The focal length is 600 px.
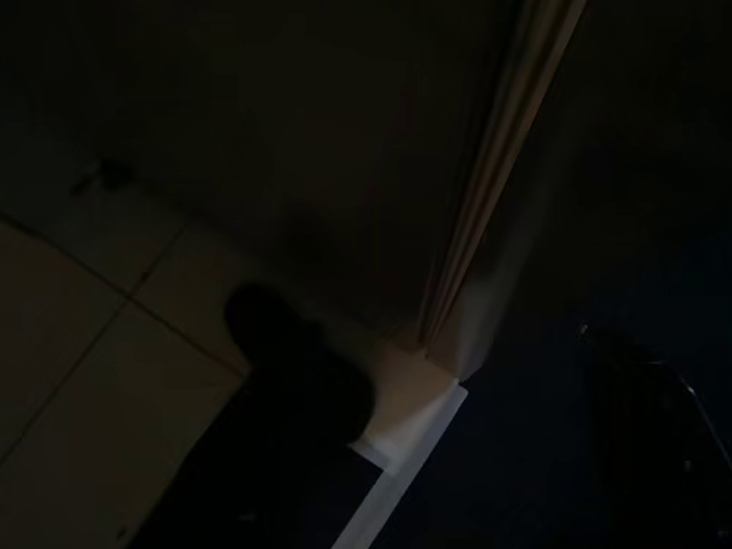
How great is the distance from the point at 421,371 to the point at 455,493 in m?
0.132

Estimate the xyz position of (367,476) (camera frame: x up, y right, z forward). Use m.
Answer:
(-0.214, 0.003, 0.638)

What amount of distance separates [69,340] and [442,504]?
0.459 m

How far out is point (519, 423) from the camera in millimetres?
637

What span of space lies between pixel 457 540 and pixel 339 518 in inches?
4.89

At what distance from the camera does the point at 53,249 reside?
74.1 cm

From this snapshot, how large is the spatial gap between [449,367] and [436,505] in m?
0.153

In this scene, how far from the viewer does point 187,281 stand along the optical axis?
714 mm

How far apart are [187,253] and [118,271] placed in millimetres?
84

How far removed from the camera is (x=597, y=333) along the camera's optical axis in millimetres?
100

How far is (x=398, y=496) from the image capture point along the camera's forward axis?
0.630 meters

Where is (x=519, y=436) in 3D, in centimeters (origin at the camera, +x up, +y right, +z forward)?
(-17.4, 16.5, 63.4)

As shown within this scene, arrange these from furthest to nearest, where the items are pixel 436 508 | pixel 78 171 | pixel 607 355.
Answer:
pixel 78 171 > pixel 436 508 > pixel 607 355

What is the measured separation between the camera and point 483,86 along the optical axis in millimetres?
126

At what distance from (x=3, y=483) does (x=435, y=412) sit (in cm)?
47.8

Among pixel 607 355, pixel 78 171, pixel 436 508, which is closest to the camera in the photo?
pixel 607 355

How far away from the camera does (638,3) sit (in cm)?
6.8

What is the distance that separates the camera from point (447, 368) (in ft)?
2.033

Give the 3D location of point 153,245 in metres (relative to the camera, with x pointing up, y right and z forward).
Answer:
(0.035, -0.250, 0.731)

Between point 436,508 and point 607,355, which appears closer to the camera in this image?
point 607,355

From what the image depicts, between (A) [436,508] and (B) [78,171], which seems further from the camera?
(B) [78,171]

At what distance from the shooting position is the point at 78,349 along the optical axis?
707 millimetres
